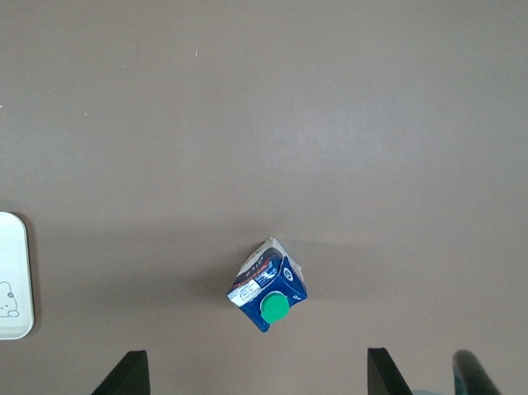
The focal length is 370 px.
The distance between the lens and the milk at [268, 288] is 43.8 cm.
